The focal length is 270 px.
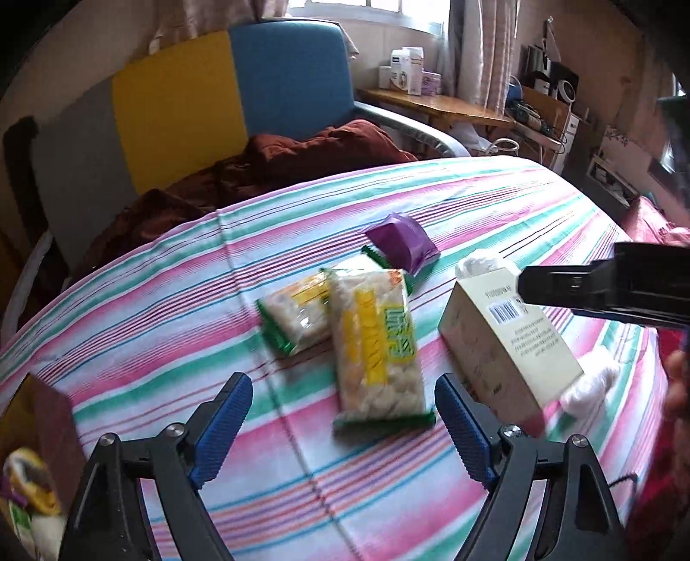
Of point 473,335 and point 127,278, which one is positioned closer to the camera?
point 473,335

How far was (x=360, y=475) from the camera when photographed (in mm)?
128

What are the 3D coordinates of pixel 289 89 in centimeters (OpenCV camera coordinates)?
(-16.3, -63.8, 59.7)

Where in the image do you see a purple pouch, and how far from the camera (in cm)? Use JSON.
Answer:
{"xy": [401, 244], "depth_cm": 22.3}

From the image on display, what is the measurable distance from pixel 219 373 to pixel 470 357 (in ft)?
0.56

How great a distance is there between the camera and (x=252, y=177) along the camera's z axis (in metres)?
0.52

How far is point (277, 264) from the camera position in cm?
23.3

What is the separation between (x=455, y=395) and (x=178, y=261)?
0.891ft

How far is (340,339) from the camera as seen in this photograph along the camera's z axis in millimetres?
157

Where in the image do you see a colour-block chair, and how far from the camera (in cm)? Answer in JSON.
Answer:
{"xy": [194, 108], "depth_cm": 50.7}

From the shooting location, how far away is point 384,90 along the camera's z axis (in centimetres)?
89.4

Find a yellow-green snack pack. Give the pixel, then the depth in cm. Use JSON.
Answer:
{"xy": [375, 345], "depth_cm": 15.2}

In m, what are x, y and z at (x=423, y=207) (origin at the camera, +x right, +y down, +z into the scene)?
(0.097, -0.114, 0.297)

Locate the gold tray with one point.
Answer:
[21,410]

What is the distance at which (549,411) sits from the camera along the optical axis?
0.467 ft

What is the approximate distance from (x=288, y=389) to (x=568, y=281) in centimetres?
16.8

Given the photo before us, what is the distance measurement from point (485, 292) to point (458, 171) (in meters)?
0.33

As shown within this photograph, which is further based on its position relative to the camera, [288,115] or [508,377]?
[288,115]

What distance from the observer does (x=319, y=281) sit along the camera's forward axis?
0.19m

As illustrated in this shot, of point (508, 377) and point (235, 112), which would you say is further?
point (235, 112)

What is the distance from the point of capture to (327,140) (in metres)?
0.39
